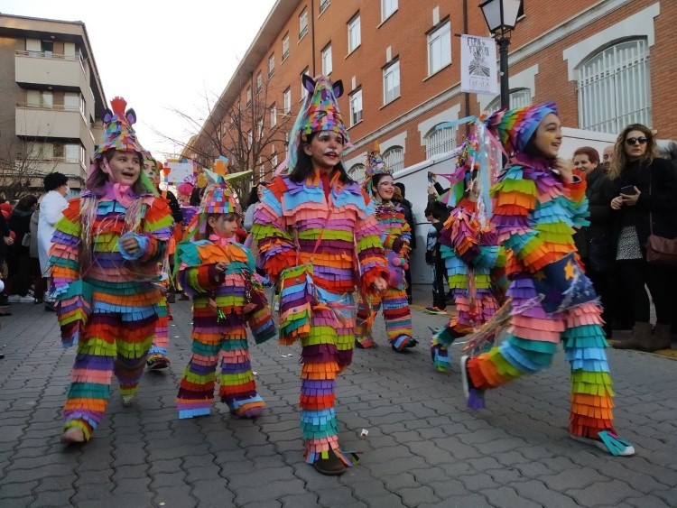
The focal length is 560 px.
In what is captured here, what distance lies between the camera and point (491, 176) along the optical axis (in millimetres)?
4242

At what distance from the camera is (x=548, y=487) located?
2.68m

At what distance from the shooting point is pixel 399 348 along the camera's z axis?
6117 mm

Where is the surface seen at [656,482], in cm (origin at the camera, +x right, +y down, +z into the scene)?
(153, 110, 269)

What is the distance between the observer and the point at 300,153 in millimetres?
3400

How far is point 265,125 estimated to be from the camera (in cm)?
2059

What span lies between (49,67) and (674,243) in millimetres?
40910

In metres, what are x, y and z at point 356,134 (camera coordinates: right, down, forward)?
(0.71, -4.81, 22.55)

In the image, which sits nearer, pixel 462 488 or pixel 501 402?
pixel 462 488

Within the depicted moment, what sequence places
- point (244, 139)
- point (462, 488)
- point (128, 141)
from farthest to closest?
point (244, 139), point (128, 141), point (462, 488)

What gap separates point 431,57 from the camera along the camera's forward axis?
17.2 metres

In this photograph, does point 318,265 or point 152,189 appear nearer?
point 318,265

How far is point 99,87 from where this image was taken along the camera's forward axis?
49.4 meters

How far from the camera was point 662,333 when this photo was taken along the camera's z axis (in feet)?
17.9

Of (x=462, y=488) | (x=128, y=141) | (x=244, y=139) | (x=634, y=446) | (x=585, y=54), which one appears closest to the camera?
(x=462, y=488)

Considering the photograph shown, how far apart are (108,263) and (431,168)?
27.9 feet

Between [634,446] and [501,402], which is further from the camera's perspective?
[501,402]

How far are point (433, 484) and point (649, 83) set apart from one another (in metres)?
10.1

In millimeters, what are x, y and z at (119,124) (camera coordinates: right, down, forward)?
(-1504, -887, 3838)

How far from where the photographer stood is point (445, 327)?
506cm

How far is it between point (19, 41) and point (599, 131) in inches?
1556

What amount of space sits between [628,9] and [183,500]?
11605 millimetres

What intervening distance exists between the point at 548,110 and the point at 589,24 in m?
9.74
